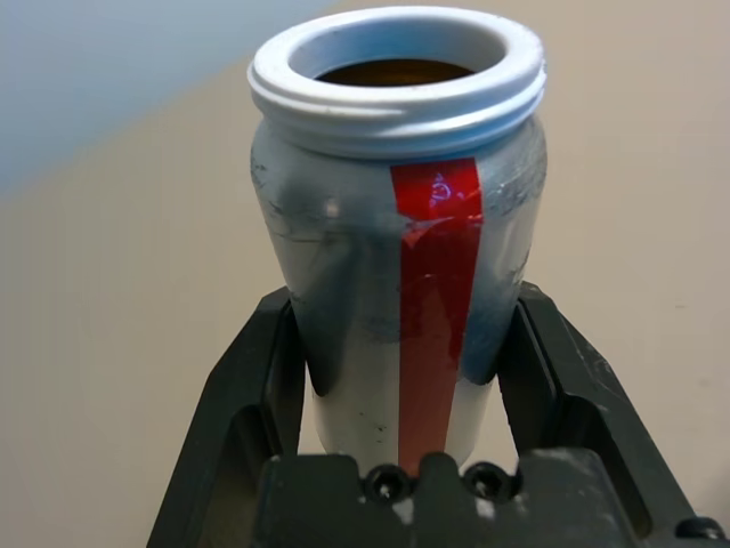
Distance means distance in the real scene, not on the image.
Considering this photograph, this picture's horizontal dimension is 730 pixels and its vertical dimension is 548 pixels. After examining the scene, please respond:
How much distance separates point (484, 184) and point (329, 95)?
2.5 centimetres

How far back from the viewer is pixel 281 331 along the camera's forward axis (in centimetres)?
9.3

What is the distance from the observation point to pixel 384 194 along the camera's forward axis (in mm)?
64

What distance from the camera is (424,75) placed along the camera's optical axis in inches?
3.35

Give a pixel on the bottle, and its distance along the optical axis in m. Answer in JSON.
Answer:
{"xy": [399, 228], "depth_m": 0.065}

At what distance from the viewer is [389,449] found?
10.5cm

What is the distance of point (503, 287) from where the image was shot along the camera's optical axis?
0.266 ft

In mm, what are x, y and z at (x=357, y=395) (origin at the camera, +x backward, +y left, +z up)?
(-94, 2, -25)

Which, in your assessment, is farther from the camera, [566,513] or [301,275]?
[301,275]

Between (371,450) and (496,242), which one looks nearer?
(496,242)

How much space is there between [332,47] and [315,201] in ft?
0.112

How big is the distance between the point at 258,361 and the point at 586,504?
0.189 ft

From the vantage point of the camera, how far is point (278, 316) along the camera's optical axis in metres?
0.097

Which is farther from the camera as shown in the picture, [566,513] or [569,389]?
[569,389]

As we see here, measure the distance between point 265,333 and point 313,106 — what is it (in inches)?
1.91

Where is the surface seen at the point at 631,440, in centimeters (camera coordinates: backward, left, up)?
(-6.7, -3.9, -2.4)

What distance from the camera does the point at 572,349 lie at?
0.084 meters

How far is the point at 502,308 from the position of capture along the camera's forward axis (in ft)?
0.281
